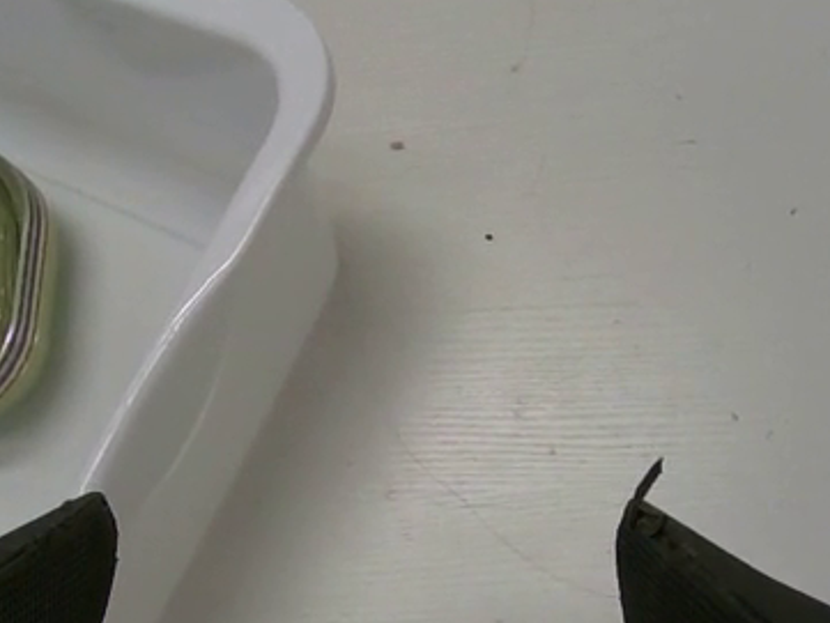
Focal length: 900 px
Prompt: At what distance from the camera does the plastic bin located at 267,49 appear? A rough figure will do.
Response: 13 in

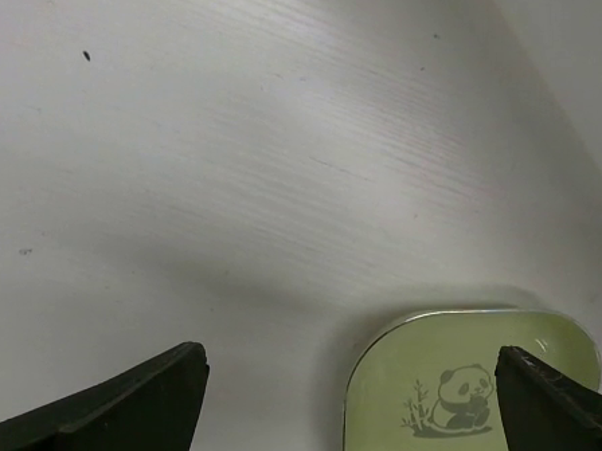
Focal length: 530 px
Prompt: At what distance from the camera does the green plate located at 465,440 appear? A rough figure will do.
Response: 13 in

